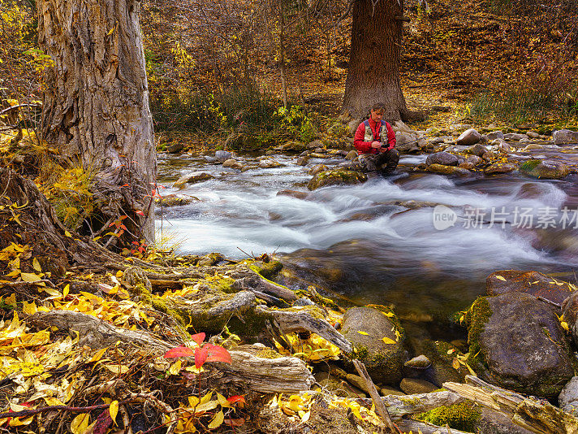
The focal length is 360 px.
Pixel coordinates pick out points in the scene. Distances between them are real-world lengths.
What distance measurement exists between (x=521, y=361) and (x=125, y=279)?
2815mm

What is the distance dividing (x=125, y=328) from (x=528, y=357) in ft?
8.90

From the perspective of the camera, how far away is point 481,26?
1892cm

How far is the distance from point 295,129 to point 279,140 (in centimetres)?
78

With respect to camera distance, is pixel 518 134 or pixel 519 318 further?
pixel 518 134

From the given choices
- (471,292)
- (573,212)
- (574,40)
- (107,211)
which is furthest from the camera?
(574,40)

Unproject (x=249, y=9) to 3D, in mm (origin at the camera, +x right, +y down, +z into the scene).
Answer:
(-1298, -6820, 11997)

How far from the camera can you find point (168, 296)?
235cm

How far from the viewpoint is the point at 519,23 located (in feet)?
57.4

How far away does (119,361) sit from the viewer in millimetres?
1550

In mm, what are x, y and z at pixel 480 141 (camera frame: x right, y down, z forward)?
(5234, -2069, 9966)

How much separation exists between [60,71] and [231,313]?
2.44 meters

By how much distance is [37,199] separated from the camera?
7.56 feet

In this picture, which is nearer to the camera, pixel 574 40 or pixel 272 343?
pixel 272 343

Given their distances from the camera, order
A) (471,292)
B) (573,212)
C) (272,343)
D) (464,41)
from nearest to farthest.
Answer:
(272,343) → (471,292) → (573,212) → (464,41)

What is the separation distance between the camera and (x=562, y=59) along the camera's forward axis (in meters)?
11.9

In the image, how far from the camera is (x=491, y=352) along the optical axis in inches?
109

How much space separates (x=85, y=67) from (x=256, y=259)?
2.44 m

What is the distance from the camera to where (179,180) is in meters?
8.37

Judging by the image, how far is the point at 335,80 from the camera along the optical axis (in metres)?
17.2

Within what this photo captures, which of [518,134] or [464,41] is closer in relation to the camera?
[518,134]

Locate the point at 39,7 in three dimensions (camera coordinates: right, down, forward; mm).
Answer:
(-2040, -1707, 2976)

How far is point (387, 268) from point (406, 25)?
19.1 metres
